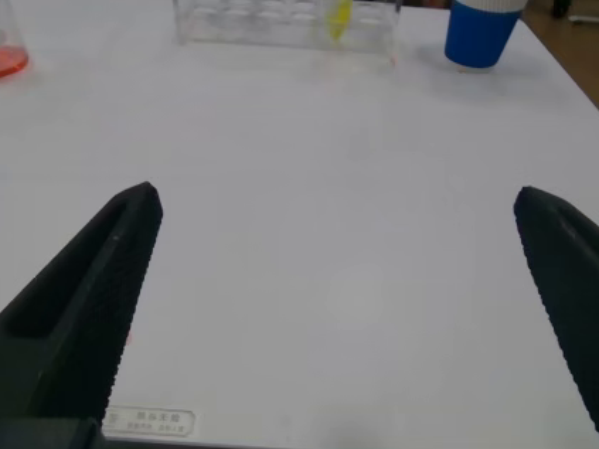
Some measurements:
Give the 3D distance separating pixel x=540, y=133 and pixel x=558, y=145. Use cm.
1.9 centimetres

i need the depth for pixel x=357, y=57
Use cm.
50.7 centimetres

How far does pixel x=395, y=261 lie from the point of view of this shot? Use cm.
29.4 centimetres

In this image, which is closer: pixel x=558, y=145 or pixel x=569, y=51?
pixel x=558, y=145

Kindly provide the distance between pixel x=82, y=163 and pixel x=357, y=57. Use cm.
31.1 centimetres

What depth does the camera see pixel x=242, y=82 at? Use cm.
45.1 centimetres

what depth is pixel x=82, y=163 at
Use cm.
34.8 centimetres

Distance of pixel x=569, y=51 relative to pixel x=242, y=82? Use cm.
248.1 centimetres

